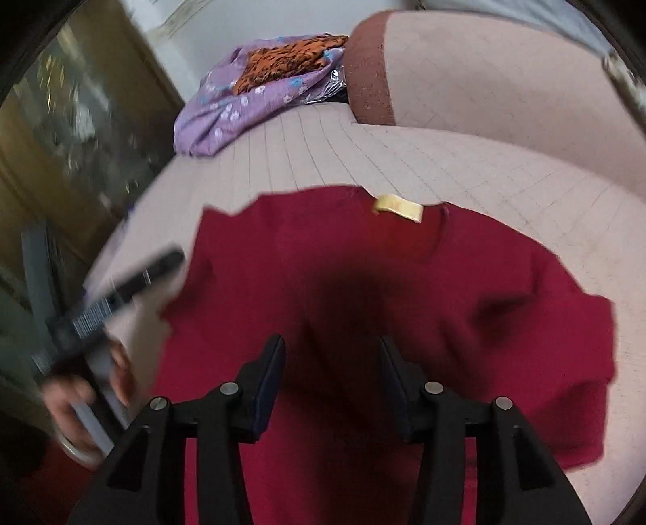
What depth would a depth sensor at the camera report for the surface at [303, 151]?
34.2 centimetres
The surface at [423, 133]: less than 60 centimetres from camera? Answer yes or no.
yes
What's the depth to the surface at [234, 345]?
18.7 centimetres
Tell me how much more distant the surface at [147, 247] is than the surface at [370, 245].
13.2 centimetres
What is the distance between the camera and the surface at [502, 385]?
11.8 centimetres
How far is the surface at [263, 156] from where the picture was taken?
36.4 centimetres
